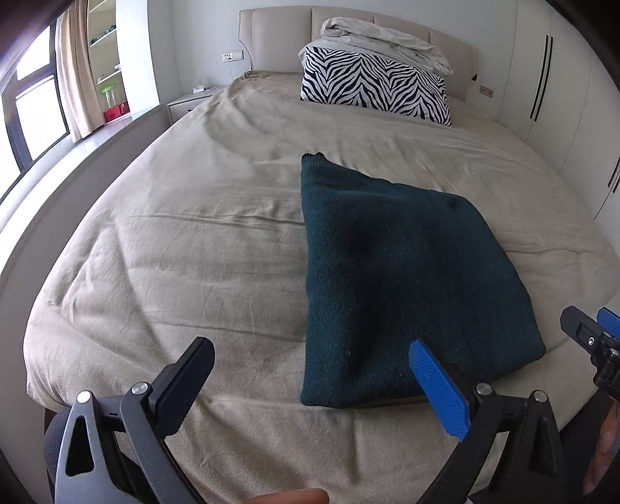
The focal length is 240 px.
From the camera's viewpoint, is the spot at pixel (x=211, y=79) closer in than the spot at pixel (x=282, y=275)? (Y/N)
N
From the camera's viewpoint, is the spot at pixel (x=398, y=189) closer in than the spot at pixel (x=439, y=215)? (Y/N)
N
From the camera's viewpoint, is the spot at pixel (x=412, y=196) closer in than the spot at pixel (x=297, y=335)? (Y/N)
N
Report the depth value at the spot at pixel (x=432, y=417).
15 centimetres
Any idea how far the spot at pixel (x=412, y=196) is from the spot at pixel (x=211, y=79)?
211 centimetres
